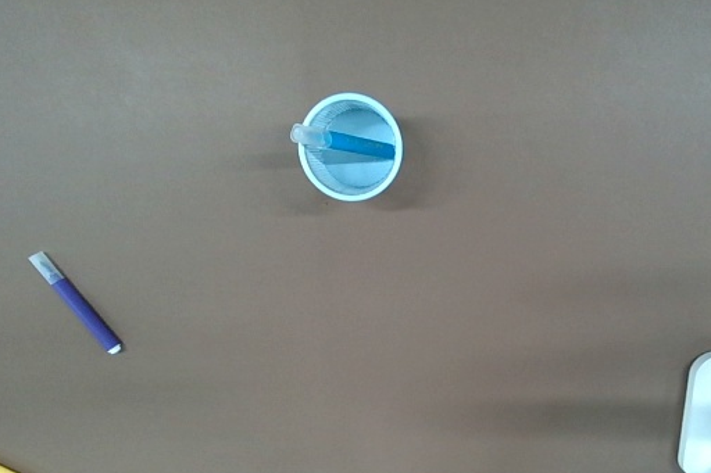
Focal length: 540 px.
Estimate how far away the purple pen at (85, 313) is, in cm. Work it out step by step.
Physical size ≈ 13.4 cm
Opposite edges: (35, 254), (118, 351)
Size in the image = √((118 - 35)² + (351 - 254)²) = 128 px
Depth = focal length · physical size / size in the image = 540 · 13.4 / 128 = 56.5 cm
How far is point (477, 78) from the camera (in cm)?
53.9
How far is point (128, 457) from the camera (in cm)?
65.8
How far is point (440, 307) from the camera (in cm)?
60.9
